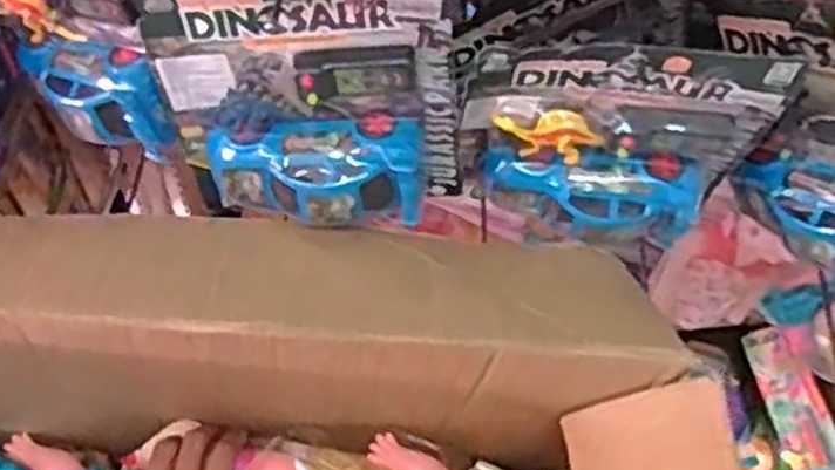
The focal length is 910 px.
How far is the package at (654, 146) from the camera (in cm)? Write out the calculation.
Opposite edges: (466, 85), (781, 117)
Actual size ≈ 21.6 cm
Apparent size = √((781 - 466)² + (117 - 85)²) = 317 px
Depth = focal length · actual size / apparent size = 910 · 21.6 / 317 = 62.0 cm
